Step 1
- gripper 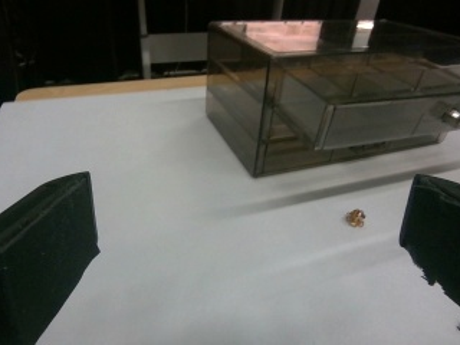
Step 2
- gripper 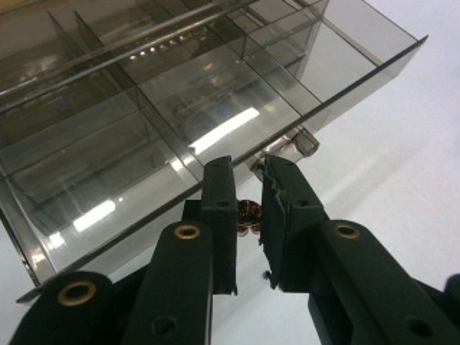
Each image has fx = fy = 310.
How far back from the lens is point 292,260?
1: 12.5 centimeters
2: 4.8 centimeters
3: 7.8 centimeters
3

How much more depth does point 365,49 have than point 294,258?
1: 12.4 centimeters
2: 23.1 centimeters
1

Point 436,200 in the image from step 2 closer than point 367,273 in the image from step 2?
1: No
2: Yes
1

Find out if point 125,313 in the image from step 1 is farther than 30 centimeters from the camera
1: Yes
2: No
2

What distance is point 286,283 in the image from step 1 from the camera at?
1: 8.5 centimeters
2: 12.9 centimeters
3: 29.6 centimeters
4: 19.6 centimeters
4

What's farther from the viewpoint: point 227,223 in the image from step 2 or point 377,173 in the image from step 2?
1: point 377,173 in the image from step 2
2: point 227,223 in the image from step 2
1

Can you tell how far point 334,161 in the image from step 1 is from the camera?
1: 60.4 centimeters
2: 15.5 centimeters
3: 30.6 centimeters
3

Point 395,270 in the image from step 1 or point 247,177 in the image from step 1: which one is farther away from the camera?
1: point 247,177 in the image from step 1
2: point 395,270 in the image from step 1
1

